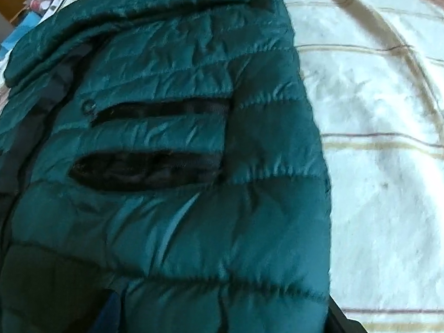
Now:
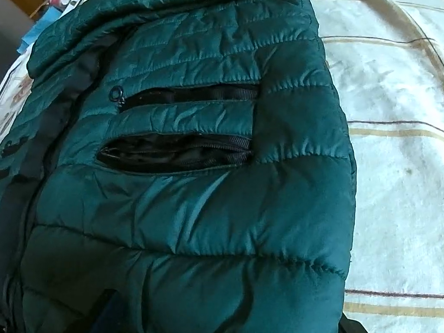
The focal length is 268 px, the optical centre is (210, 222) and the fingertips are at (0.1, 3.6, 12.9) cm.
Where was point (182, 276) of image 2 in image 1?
[157, 300]
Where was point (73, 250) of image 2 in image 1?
[48, 269]
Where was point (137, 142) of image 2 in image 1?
[109, 159]
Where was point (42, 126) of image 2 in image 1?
[17, 140]
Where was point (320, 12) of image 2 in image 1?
[297, 19]
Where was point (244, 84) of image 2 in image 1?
[216, 98]
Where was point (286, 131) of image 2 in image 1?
[258, 150]
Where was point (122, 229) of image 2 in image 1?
[95, 250]
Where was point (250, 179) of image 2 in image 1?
[222, 201]
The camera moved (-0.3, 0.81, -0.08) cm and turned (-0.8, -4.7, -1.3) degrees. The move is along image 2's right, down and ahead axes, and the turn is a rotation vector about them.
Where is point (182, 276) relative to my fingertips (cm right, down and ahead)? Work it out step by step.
Same point in image 1: (157, 300)
Lens distortion: too large to triangulate
Depth by eye ≈ 10.9 cm
Right of the camera = (x - centre x) × depth / focal length = (182 - 210) × 10.9 / 268 = -1.1 cm
Down from the camera = (y - centre y) × depth / focal length = (276 - 222) × 10.9 / 268 = 2.2 cm
Offset = (right, down, depth) - fingertips = (-1.1, 2.2, 10.9) - (0.1, 3.6, 12.9) = (-1.2, -1.4, -2.0) cm
If I closed now, would that point be between the fingertips? no
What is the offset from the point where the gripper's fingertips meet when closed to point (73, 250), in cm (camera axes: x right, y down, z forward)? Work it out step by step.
Same point in image 1: (48, 269)
Lens distortion: too large to triangulate
Depth by eye ≈ 14.5 cm
Right of the camera ≈ -8.2 cm
Down from the camera ≈ 1.7 cm
Offset = (right, down, depth) - fingertips = (-8.2, 1.7, 14.5) - (0.1, 3.6, 12.9) = (-8.3, -1.9, 1.6) cm
If I closed now, would that point be between the fingertips? no
